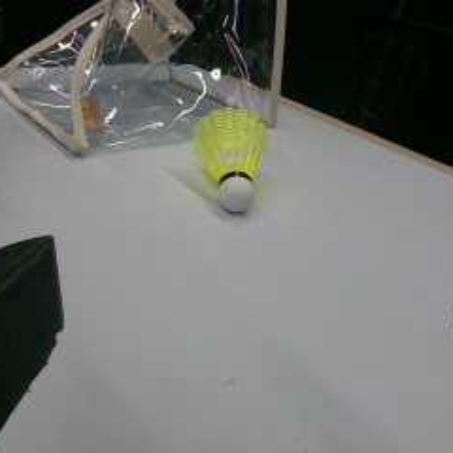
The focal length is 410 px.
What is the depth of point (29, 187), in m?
0.302
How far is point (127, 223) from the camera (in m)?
0.280
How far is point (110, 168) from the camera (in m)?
0.347
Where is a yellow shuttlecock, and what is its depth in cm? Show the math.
Location: (229, 140)
Edges: (201, 160), (259, 160)
Apparent size = 259 − 201 = 58 px
Actual size ≈ 4.7 cm
Depth = focal length × actual size ÷ apparent size = 410 × 4.7 ÷ 58 = 33.2 cm
